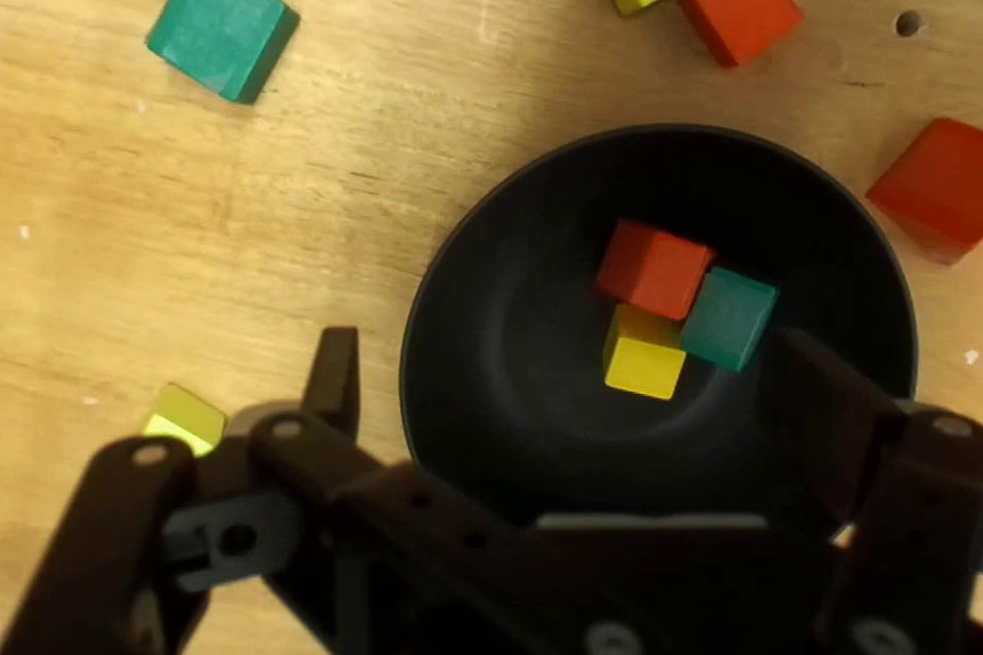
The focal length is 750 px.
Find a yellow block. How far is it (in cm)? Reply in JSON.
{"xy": [644, 355], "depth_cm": 28.5}
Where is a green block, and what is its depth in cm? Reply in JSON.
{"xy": [730, 319], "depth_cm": 27.0}
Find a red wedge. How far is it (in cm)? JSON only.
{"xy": [960, 181], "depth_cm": 27.4}
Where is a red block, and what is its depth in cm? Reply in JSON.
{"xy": [655, 270], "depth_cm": 26.8}
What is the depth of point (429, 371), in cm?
27.5
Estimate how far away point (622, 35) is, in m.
0.288
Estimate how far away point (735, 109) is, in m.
0.293
